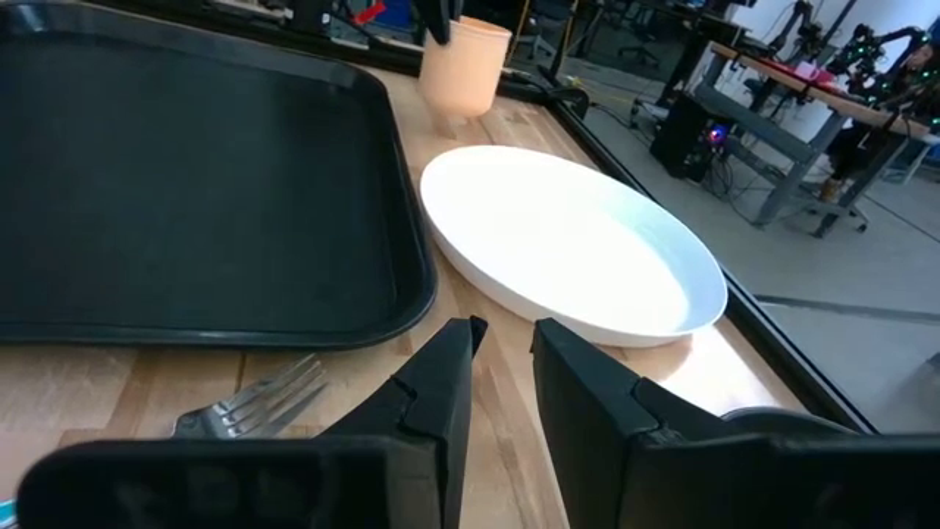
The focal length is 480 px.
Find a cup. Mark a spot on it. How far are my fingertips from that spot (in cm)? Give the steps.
Where the fingertips would meet: pixel (515, 347), depth ≈ 10.9 cm
Cup: pixel (461, 65), depth ≈ 48.7 cm
Ahead = object depth - fingertip depth = 48.7 - 10.9 = 37.8 cm
Right of the fingertips ≈ -1.8 cm
Down from the fingertips ≈ -22.3 cm
Total distance = √(ahead² + right² + down²) = √(37.8² + (-1.8)² + (-22.3)²) = 43.9 cm
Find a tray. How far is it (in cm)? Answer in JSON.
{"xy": [210, 219], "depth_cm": 32.1}
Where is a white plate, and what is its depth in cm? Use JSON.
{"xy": [569, 249], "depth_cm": 42.2}
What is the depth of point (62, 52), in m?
0.436
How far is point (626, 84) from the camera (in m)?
5.148
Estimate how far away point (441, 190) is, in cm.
40.6
